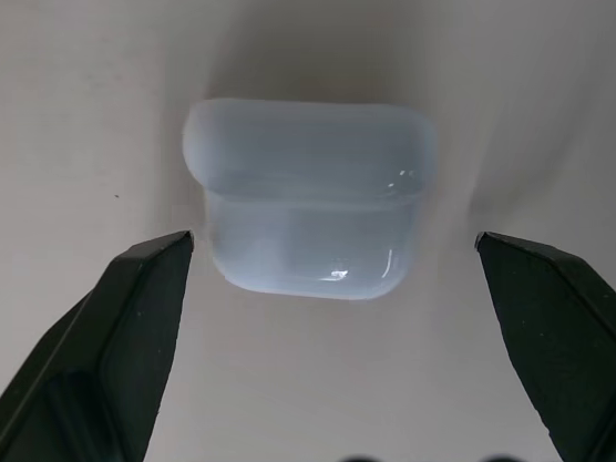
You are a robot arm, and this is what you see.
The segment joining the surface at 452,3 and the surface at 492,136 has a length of 2.9 cm.
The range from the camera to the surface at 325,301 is 10.7 cm.
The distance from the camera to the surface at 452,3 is 8.6 cm.
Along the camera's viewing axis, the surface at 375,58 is 8.9 cm out.
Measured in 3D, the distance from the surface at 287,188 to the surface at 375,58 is 3.3 cm.
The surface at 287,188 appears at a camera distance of 8.7 cm.
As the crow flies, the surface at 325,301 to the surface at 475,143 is 5.0 cm.
